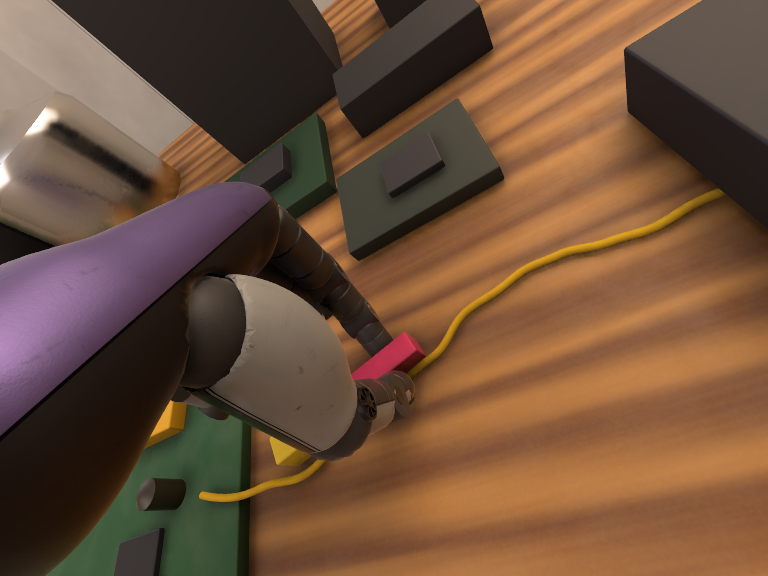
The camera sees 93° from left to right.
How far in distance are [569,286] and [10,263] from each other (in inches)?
10.93

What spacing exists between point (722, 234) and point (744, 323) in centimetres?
5.7

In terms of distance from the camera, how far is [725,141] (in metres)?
0.203

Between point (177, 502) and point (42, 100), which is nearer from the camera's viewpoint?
point (177, 502)

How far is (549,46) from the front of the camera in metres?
0.370

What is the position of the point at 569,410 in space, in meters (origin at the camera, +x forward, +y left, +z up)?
(0.225, -0.113, -0.075)

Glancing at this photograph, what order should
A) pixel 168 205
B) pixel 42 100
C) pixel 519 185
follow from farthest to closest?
pixel 42 100
pixel 519 185
pixel 168 205

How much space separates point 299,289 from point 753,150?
0.266 meters

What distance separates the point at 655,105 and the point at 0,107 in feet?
7.683

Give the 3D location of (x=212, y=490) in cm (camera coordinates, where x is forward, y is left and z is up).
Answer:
(33.0, 15.4, -18.2)

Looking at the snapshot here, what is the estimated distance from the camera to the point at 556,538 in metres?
0.202

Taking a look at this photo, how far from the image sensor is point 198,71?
1.656 ft

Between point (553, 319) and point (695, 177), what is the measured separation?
132mm

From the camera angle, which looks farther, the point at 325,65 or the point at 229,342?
the point at 325,65

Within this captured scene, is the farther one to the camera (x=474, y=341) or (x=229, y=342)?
(x=474, y=341)

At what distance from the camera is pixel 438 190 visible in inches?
13.31

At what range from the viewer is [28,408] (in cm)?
6.9

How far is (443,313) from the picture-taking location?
300mm

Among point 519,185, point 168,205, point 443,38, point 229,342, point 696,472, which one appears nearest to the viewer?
point 229,342

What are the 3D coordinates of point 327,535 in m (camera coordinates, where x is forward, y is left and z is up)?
(0.270, 0.042, -0.182)

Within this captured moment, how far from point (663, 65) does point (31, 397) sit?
33.0 cm

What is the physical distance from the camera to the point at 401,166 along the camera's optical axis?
365 mm

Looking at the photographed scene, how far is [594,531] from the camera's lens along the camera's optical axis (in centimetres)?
19.5
